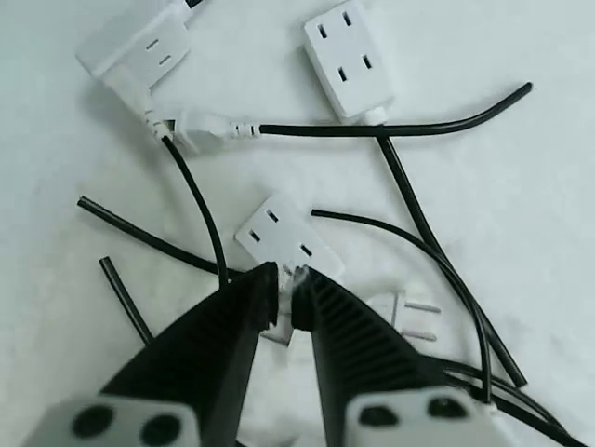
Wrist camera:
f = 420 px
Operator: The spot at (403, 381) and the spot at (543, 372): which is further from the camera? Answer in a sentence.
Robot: Looking at the spot at (403, 381) and the spot at (543, 372), the one further back is the spot at (543, 372).
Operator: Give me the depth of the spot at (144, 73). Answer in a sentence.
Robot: From the viewpoint of this photo, the spot at (144, 73) is 8.4 inches away.
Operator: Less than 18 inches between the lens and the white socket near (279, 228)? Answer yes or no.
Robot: Yes
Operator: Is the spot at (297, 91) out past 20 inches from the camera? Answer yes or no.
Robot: No
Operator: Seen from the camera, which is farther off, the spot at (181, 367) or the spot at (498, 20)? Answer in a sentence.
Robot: In this photo, of the spot at (181, 367) and the spot at (498, 20), the more distant one is the spot at (498, 20).
